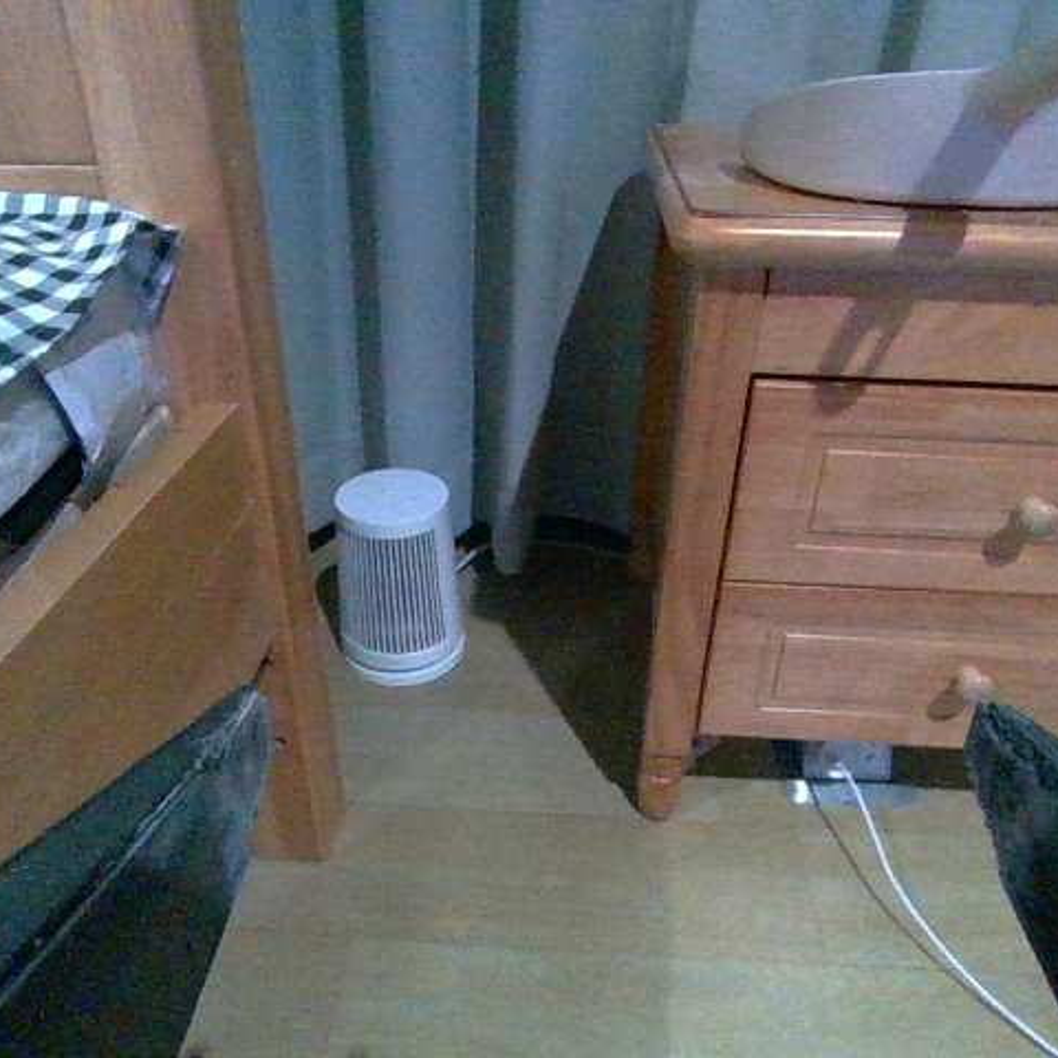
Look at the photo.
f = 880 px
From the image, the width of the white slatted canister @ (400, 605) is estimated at 11.2 cm.
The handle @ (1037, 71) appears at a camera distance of 41.4 cm.
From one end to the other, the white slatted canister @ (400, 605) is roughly 21.1 cm.
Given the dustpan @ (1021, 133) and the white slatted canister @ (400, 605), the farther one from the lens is the white slatted canister.
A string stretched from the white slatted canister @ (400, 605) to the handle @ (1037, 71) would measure 63.3 cm.
